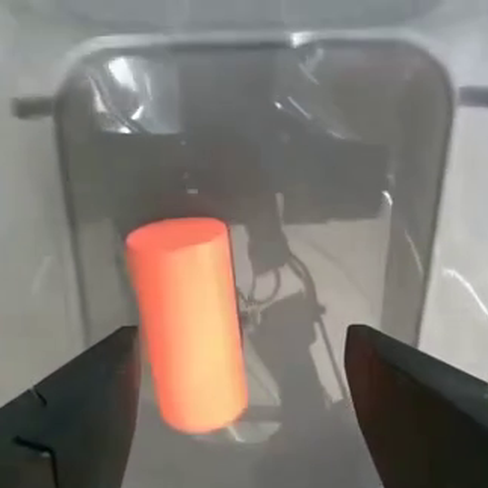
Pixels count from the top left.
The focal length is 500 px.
> What's the remaining forward stroke to the red-orange cylindrical block?
22 millimeters
> do i go right to grab the red-orange cylindrical block? Write 1 for yes and 0 for no.
0
